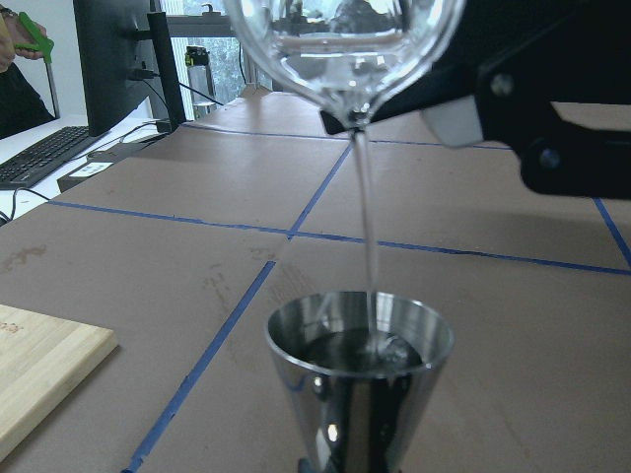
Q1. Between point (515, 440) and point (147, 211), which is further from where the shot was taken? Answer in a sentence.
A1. My answer is point (147, 211).

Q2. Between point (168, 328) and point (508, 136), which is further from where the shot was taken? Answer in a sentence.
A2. My answer is point (168, 328).

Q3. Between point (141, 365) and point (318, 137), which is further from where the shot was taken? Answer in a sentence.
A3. My answer is point (318, 137).

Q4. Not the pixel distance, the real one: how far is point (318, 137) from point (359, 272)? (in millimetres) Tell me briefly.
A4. Somewhere around 504mm.

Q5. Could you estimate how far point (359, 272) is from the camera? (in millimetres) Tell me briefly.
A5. Looks like 513mm.

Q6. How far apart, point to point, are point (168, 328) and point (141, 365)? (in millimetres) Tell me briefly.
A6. 48mm or so.

